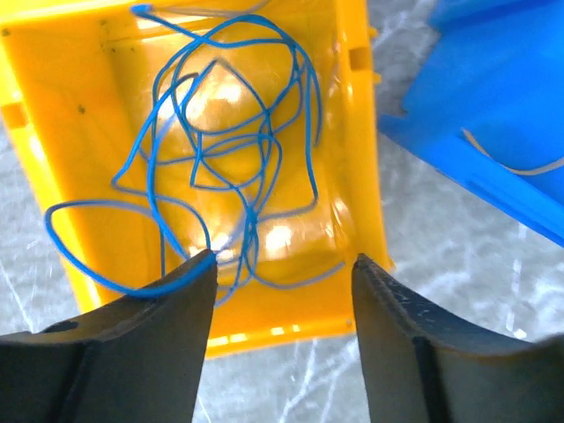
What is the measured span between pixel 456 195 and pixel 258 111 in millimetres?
127

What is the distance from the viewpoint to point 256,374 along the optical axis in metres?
0.261

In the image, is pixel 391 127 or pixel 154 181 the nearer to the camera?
pixel 391 127

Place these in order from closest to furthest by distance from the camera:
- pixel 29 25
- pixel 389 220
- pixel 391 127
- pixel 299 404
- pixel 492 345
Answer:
pixel 492 345 < pixel 29 25 < pixel 391 127 < pixel 389 220 < pixel 299 404

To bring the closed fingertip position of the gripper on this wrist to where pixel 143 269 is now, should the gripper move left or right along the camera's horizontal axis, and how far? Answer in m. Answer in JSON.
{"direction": "left", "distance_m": 0.068}

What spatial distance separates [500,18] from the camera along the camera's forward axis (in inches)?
5.78

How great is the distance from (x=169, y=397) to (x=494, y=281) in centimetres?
22.6

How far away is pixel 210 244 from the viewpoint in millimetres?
222

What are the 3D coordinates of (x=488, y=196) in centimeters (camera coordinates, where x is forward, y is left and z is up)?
(18.4, -10.3, 0.7)

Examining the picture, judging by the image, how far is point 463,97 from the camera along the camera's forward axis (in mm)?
125

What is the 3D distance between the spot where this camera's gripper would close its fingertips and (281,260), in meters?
0.079

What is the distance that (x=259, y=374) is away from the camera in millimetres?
261

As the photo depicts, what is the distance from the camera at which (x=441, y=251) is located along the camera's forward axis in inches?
9.25

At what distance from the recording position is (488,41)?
5.80 inches

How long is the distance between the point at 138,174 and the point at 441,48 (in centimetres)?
16.3

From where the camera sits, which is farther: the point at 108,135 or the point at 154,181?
the point at 154,181

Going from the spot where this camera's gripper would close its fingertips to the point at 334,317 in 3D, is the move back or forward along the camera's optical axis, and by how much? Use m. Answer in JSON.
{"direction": "forward", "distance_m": 0.047}

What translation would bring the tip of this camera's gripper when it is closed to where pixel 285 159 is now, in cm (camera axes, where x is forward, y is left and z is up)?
(5.7, -0.1, 4.6)

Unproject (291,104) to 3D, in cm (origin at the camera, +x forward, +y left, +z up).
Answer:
(19.6, -0.5, 5.5)

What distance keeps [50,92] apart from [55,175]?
0.029 meters

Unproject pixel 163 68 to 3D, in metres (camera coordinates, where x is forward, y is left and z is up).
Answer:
(0.188, 0.057, 0.070)

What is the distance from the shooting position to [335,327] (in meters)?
0.197

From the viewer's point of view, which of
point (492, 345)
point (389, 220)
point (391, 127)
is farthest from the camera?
point (389, 220)

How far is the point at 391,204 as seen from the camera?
223mm

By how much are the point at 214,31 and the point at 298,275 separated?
5.41 inches

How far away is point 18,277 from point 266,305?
5.78 inches

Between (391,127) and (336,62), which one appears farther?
(391,127)
